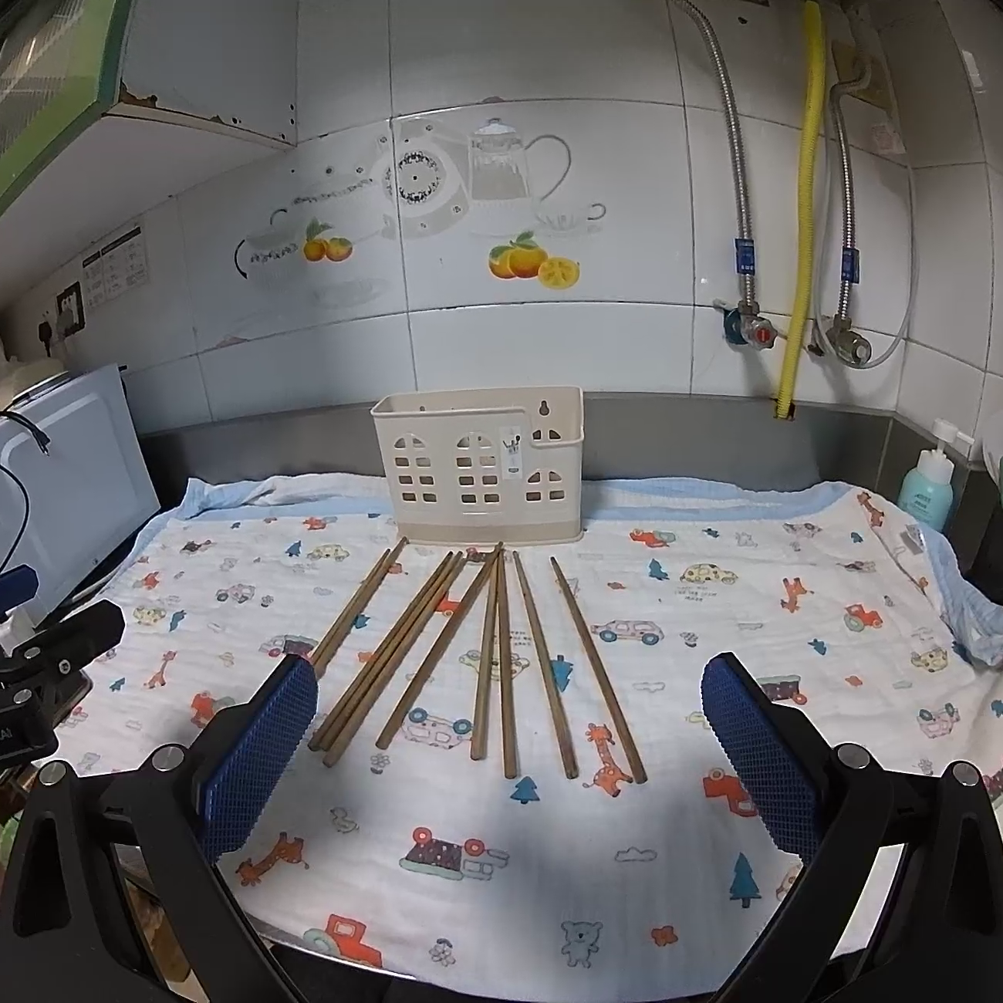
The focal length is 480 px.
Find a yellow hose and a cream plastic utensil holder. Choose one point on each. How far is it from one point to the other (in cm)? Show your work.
Yellow hose: at (804, 283), depth ≈ 40.8 cm
Cream plastic utensil holder: at (477, 464), depth ≈ 43.2 cm
Gap in the image plane ≈ 42.4 cm
Depth gap = 43.2 − 40.8 = 2.4 cm
Distance = √(gap in the image plane² + depth gap²) = √(42.4² + 2.4²) = 42.5 cm
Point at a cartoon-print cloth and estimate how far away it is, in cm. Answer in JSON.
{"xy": [418, 862], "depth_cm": 20.8}
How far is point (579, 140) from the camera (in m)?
0.385
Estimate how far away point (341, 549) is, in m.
0.486
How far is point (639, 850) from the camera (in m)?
0.206
